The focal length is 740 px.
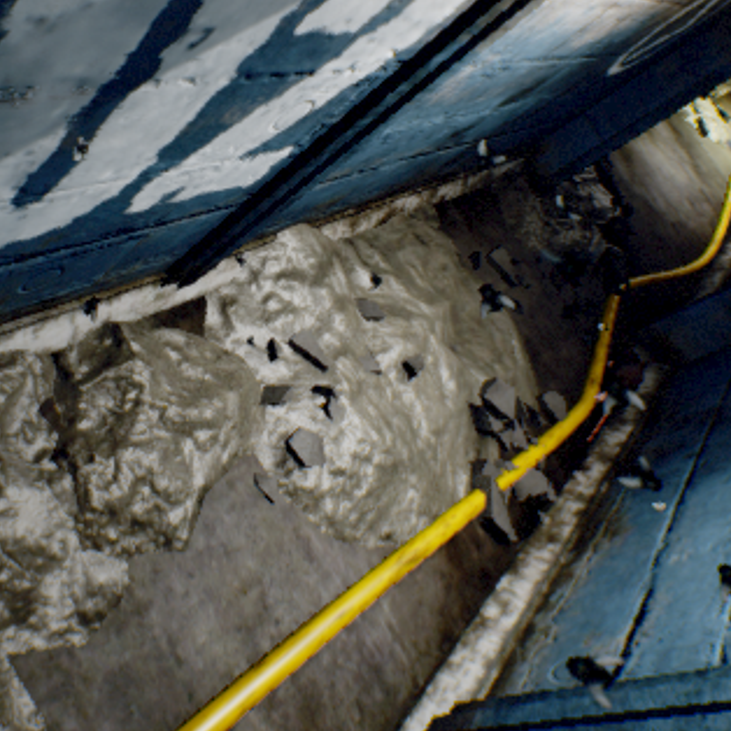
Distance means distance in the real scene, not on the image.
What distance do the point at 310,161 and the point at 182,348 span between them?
2.90ft

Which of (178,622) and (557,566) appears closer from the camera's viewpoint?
(178,622)

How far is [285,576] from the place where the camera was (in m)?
2.58

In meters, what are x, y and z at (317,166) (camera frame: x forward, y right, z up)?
(2.10, -0.14, 0.58)

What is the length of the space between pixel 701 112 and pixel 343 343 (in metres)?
9.73

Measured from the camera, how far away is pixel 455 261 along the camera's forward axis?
13.4 ft

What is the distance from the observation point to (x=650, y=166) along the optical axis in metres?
8.03

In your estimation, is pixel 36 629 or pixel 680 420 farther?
pixel 680 420

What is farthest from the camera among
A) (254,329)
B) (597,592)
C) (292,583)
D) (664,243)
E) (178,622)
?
(664,243)

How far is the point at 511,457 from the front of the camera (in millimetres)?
3822

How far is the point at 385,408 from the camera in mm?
3127

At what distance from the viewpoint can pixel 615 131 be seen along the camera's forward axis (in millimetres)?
4969

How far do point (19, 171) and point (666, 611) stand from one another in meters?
2.37

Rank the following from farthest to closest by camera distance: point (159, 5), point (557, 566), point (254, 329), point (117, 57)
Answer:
1. point (557, 566)
2. point (254, 329)
3. point (117, 57)
4. point (159, 5)

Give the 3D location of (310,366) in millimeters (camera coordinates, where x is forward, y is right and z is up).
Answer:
(2882, -220, 13)

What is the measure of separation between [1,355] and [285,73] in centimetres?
118

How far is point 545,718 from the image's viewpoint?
2370 millimetres

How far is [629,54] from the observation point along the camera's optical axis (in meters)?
3.73

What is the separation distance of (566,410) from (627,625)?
180 cm

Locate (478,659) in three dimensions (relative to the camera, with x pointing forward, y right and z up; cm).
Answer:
(293, 35, -97)

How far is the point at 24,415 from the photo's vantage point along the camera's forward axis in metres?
2.06

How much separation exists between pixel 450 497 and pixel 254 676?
1.27 meters

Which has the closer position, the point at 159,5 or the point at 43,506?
the point at 159,5
